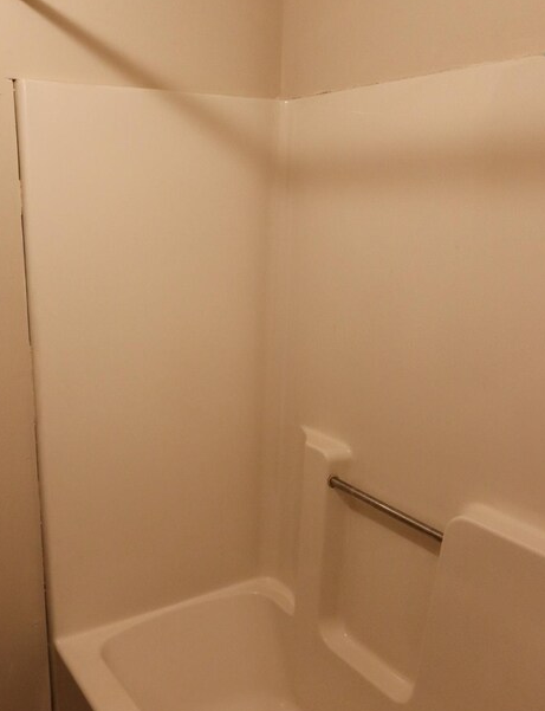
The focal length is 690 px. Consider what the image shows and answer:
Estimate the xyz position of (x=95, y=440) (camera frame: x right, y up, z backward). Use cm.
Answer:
(-45, -22, -172)

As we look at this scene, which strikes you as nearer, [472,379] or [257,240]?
[472,379]

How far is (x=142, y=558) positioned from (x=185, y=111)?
1167 mm

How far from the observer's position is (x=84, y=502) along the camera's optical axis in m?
1.73

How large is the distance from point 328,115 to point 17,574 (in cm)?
137

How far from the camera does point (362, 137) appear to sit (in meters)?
1.61

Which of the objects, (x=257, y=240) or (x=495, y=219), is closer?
(x=495, y=219)

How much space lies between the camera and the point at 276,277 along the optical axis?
192 cm

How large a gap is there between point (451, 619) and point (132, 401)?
906mm

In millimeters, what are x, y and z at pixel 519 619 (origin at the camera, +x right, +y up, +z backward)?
(450, -482, -1262)

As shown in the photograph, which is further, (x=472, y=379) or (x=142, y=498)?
(x=142, y=498)

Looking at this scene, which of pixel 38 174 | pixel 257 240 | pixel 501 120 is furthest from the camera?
pixel 257 240

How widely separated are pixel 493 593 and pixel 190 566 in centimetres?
92

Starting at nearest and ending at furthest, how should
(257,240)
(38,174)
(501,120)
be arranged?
1. (501,120)
2. (38,174)
3. (257,240)

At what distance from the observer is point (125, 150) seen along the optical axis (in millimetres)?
1642

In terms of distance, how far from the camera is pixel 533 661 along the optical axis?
1242 millimetres

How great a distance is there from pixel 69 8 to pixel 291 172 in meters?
0.65

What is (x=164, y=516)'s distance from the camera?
1860 millimetres

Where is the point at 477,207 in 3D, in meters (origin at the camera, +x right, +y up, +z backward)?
(0.39, 0.28, -1.35)

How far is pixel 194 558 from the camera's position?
1.94 meters

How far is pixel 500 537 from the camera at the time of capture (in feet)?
4.23

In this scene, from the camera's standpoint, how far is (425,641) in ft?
4.77

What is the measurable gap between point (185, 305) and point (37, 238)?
409 millimetres
